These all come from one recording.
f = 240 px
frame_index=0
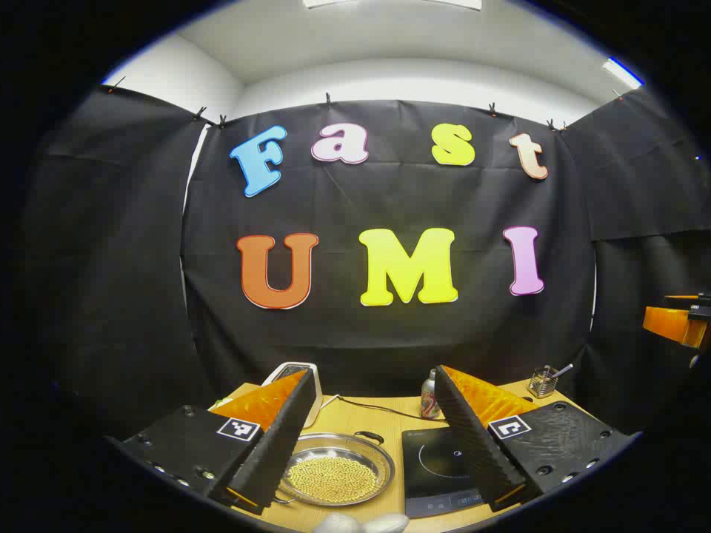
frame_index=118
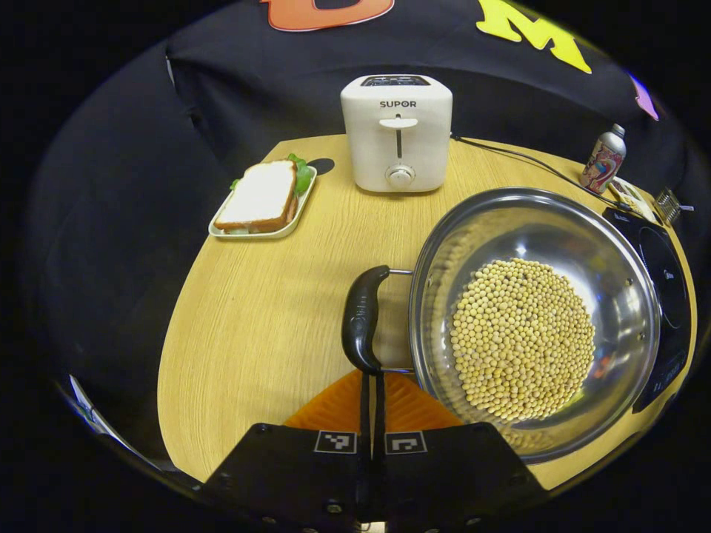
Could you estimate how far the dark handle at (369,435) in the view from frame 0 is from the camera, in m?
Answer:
0.446 m
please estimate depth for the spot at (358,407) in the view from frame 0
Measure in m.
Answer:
0.595 m
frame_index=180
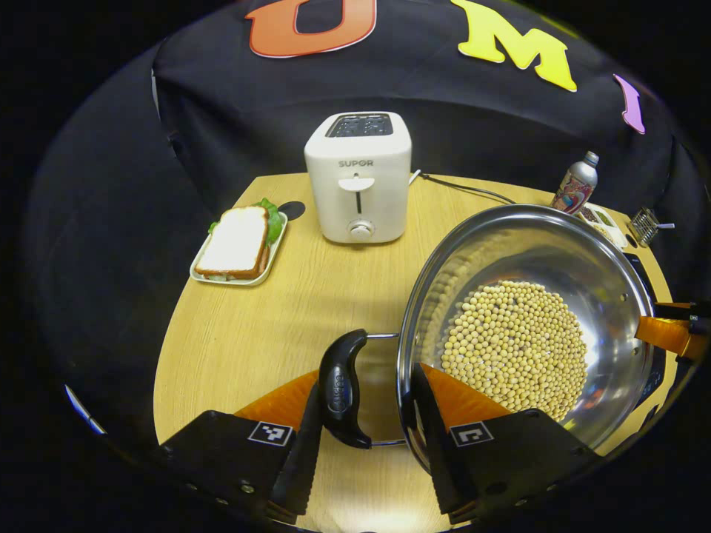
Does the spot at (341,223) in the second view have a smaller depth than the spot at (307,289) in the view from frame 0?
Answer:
yes
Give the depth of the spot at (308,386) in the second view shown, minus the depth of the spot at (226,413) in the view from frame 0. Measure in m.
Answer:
0.103 m
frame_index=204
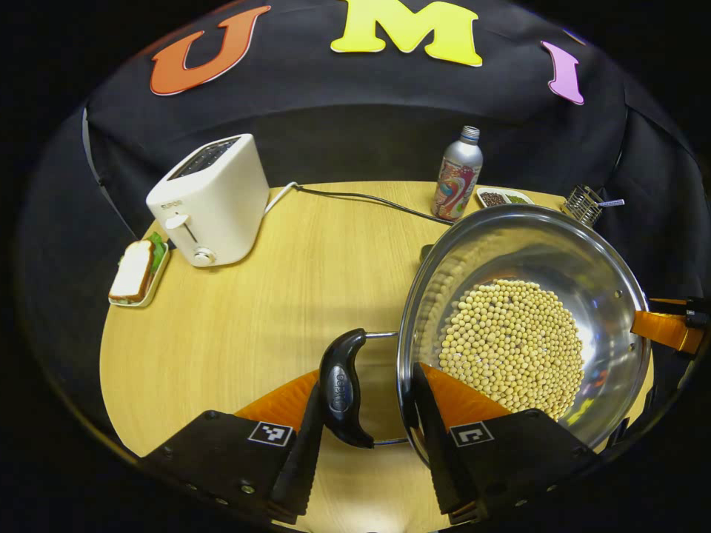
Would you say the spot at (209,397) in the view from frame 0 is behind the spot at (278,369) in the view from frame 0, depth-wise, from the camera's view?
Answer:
yes
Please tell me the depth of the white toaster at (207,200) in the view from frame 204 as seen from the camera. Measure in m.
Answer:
0.237 m
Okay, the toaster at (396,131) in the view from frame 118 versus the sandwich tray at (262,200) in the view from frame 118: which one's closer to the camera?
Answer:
the toaster
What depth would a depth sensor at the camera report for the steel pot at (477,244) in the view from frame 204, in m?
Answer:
0.165 m
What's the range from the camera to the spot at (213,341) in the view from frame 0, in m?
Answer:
0.765 m
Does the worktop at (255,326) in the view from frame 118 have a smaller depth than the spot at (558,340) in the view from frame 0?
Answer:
yes
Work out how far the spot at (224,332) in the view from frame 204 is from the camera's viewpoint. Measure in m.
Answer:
0.265 m
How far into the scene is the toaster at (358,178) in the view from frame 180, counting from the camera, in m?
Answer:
0.231 m
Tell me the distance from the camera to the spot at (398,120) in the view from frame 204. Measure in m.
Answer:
0.407 m
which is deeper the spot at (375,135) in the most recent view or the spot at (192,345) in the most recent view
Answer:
the spot at (375,135) in the most recent view
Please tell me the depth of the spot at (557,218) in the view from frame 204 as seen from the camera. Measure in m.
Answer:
0.146 m
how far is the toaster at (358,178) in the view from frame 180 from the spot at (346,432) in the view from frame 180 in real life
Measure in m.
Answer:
0.243 m
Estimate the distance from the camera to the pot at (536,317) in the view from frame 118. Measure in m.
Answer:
0.174 m
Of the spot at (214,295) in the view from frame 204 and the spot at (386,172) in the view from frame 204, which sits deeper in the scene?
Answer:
the spot at (386,172) in the view from frame 204
